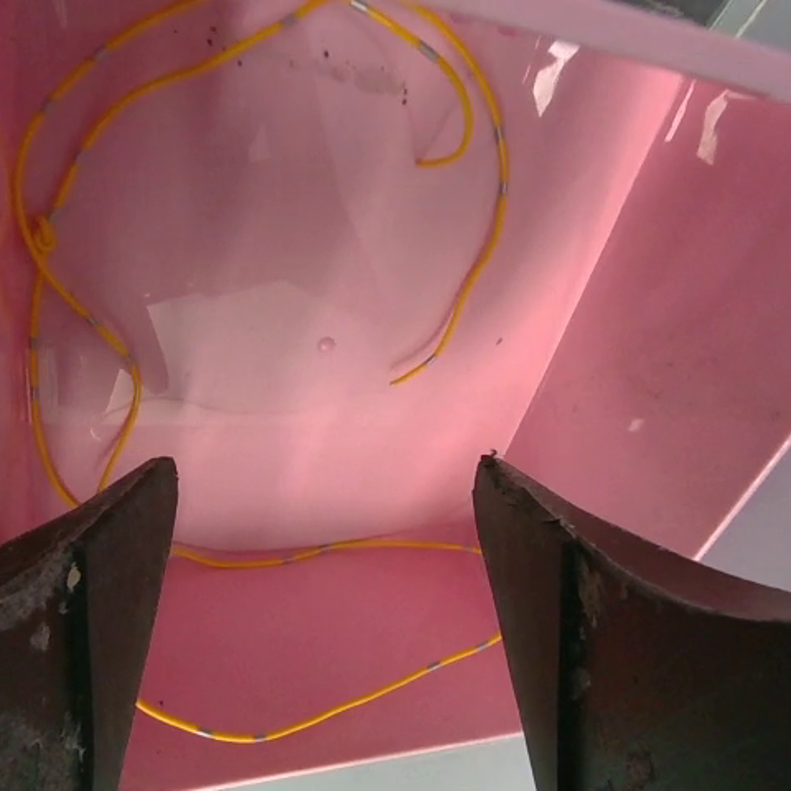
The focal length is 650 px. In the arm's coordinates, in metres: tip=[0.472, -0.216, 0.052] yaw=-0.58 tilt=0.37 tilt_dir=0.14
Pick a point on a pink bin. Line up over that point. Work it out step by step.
Pink bin: at (252, 229)
Where the gripper would land: (287, 392)
Offset right in the picture: about -0.006 m
Offset up in the picture: about 0.047 m
Picture right, in the arm's axes = (cos(yaw), sin(yaw)) = (cos(-0.58), sin(-0.58)) = (0.836, -0.548)
Picture up, in the arm's axes = (-sin(yaw), cos(yaw)) = (0.548, 0.836)
Move = offset right * picture right + offset up * picture up = -0.006 * (0.836, -0.548) + 0.047 * (0.548, 0.836) = (0.021, 0.043) m
Goal = tip + move = (0.472, -0.216) + (0.021, 0.043) = (0.493, -0.173) m
Distance to move = sqrt(0.021^2 + 0.043^2) = 0.048 m
Lined up already (within 0.02 m)? 0.048 >= 0.02, so no
